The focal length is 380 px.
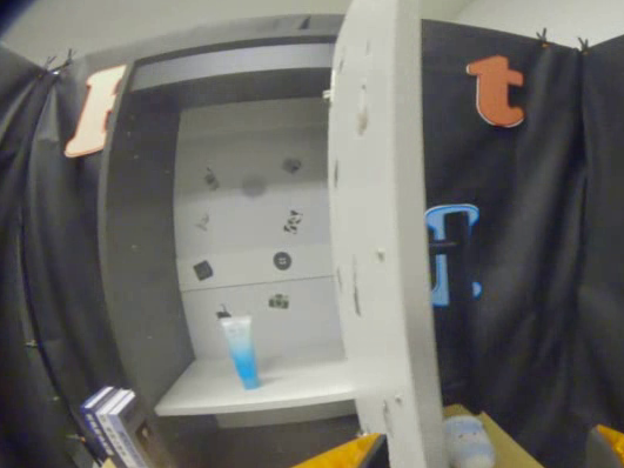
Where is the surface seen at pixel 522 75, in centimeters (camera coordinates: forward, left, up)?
(104.5, -61.2, 63.1)

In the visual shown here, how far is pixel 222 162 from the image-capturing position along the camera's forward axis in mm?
848

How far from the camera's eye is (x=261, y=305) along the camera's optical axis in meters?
0.820

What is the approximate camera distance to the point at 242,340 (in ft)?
1.906

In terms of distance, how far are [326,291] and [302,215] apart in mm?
189

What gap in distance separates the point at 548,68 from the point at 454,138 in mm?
493

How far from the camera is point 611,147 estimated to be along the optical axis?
91.2 cm

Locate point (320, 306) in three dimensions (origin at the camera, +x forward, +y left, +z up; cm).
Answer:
(82.0, -1.4, -17.4)

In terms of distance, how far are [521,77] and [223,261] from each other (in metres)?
1.075

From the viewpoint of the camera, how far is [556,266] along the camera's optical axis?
103.5 centimetres

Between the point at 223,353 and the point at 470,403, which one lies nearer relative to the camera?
the point at 223,353

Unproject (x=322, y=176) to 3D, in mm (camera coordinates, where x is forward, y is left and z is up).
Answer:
(844, -17, 140)

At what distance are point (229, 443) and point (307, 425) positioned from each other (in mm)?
187

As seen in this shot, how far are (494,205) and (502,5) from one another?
192.2 cm

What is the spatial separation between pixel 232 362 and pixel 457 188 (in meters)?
0.790

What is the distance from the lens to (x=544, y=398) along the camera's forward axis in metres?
1.037

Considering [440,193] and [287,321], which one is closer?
[287,321]

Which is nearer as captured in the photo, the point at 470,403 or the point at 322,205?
the point at 322,205

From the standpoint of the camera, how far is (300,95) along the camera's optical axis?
0.810 m

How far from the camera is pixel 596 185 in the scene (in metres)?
0.980

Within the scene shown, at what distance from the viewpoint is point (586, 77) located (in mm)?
1019
